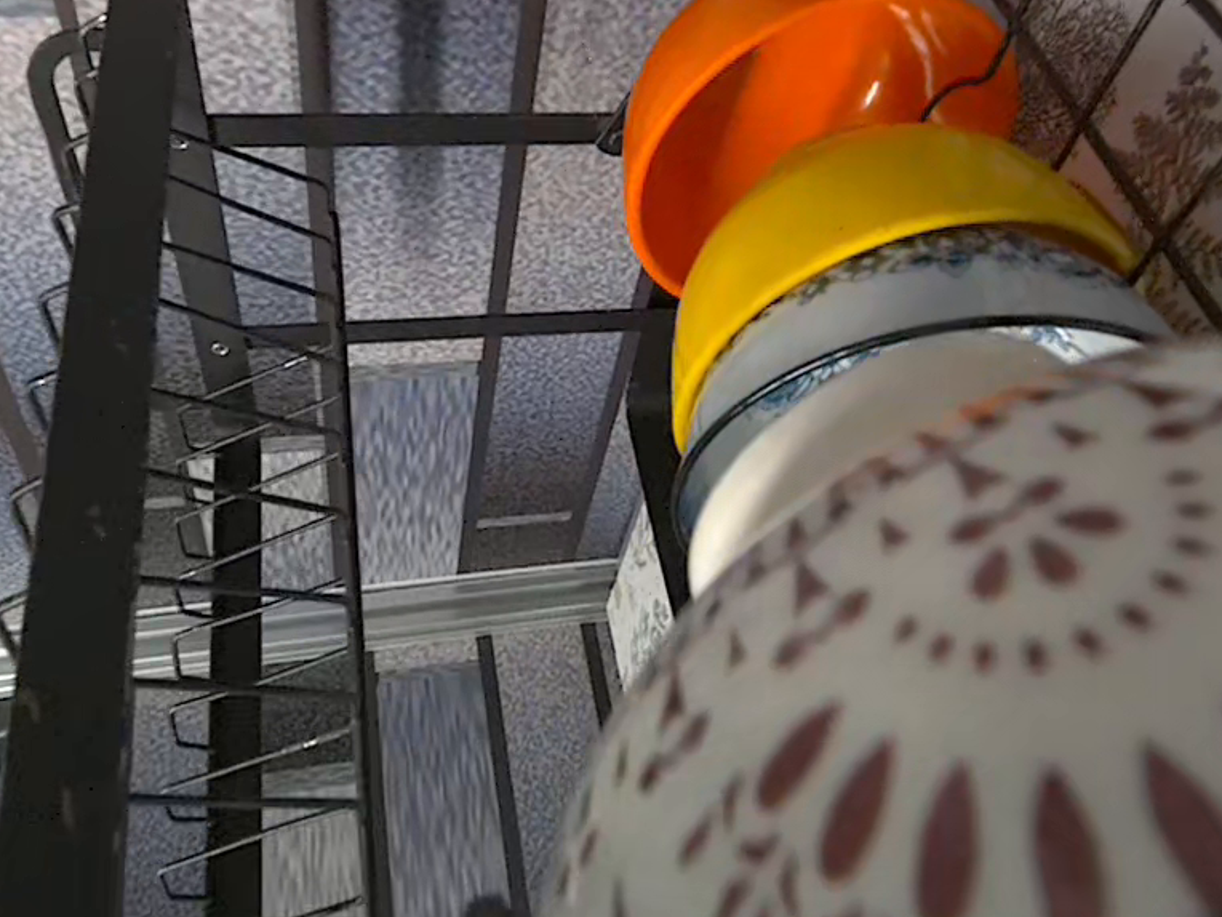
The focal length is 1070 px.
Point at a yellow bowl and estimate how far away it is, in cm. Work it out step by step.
Position in the image: (880, 183)
Edges: (675, 322), (1057, 173)
Size in pixels = √((1057 - 675)² + (322 - 173)²) = 410 px
Actual size ≈ 8.7 cm
Depth = focal length · actual size / size in pixels = 1070 · 8.7 / 410 = 22.7 cm
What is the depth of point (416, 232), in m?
0.558
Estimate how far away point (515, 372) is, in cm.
66.4
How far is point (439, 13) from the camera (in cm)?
45.9
